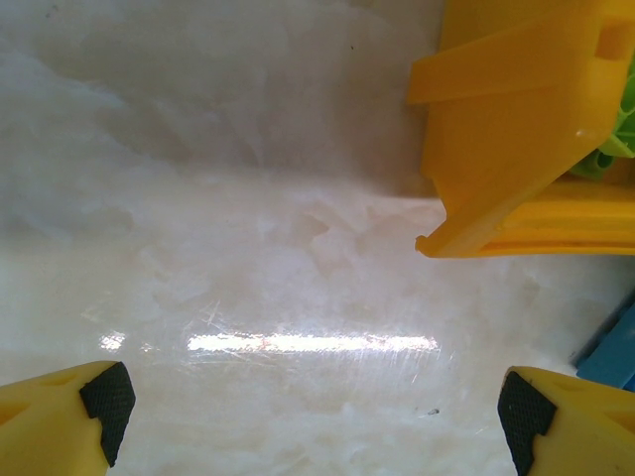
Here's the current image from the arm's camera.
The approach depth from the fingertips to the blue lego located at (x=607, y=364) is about 7.2 centimeters.
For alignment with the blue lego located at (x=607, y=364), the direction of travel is right.
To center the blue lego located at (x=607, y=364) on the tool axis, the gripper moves 14.1 centimeters right and 6.2 centimeters down.
